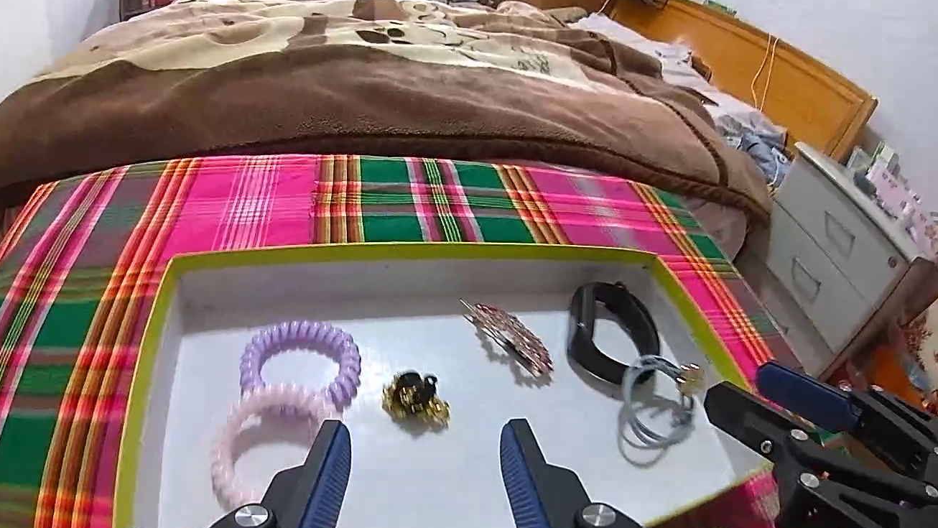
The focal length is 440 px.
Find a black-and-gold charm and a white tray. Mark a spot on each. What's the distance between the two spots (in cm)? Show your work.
Black-and-gold charm: at (411, 396), depth ≈ 17.9 cm
White tray: at (424, 519), depth ≈ 15.5 cm
Offset in the image plane ≈ 4.4 cm
Depth offset = 17.9 − 15.5 = 2.4 cm
Straight-line distance = √(offset in the image plane² + depth offset²) = √(4.4² + 2.4²) = 5.0 cm
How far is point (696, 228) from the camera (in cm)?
36.3
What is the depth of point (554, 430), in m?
0.191
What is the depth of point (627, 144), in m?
0.685
